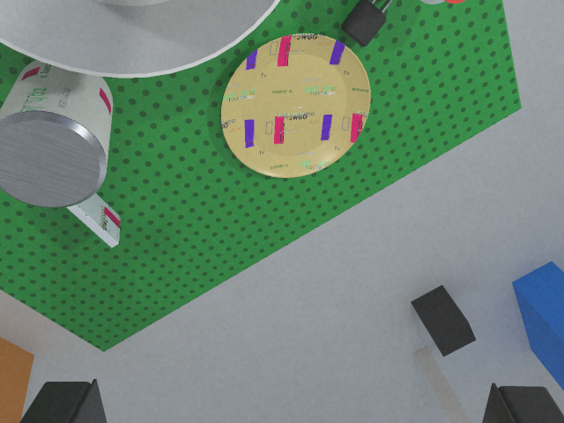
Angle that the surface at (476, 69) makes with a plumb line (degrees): 90°
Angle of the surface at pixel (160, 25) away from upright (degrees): 5°
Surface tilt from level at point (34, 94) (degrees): 90°
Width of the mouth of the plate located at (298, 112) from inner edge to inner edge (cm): 14 centimeters
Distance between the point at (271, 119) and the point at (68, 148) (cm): 20 centimeters
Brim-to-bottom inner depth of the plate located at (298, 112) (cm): 1 centimeter
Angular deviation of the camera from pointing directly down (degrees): 40°
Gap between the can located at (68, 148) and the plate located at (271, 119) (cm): 9 centimeters
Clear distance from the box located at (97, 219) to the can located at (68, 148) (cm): 4 centimeters
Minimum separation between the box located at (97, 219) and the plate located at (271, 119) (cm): 13 centimeters
